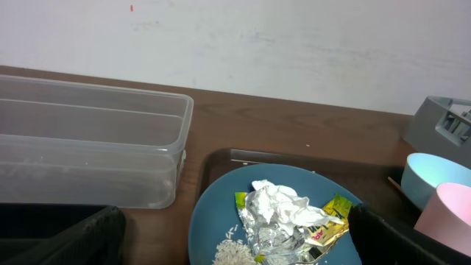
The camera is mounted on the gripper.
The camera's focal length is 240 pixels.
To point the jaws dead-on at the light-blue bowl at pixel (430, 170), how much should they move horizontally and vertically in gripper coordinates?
The sideways and vertical offset from the gripper's axis to the light-blue bowl at pixel (430, 170) is 0.315 metres right and 0.152 metres down.
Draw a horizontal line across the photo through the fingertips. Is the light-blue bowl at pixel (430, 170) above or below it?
In the photo, the light-blue bowl at pixel (430, 170) is above the fingertips.
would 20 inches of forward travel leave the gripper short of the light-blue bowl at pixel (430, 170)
no
